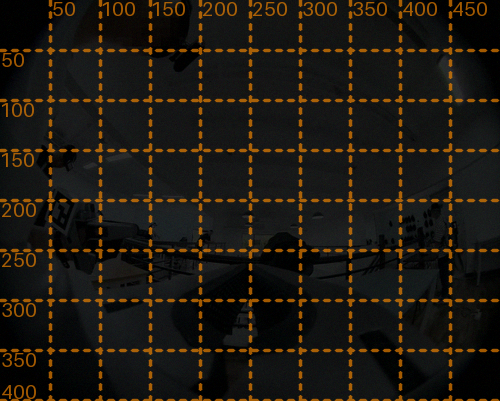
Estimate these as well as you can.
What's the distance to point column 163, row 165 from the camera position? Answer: It's 1.90 m away.
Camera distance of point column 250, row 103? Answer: 1.85 m, roughly.
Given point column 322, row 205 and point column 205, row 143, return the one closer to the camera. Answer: Point column 205, row 143 is nearer the lens.
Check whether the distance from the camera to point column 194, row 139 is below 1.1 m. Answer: No
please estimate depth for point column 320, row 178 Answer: About 4.22 m from the camera.
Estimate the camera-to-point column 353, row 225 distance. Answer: Maybe 3.97 m.
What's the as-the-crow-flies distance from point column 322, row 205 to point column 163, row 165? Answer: Somewhere around 7.11 m.
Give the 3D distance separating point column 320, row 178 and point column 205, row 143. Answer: Just about 4.20 m.
